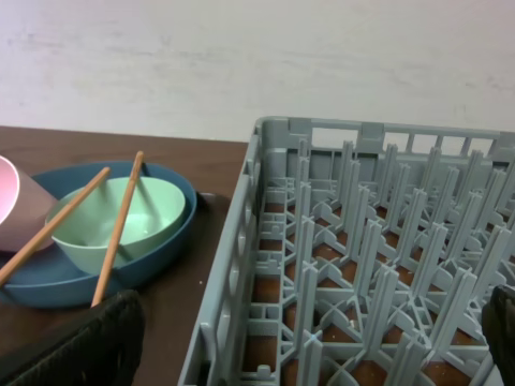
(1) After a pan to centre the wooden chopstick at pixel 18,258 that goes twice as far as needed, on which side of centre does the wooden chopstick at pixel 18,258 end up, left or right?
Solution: right
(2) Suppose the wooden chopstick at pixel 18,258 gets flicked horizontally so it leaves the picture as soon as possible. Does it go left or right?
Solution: left
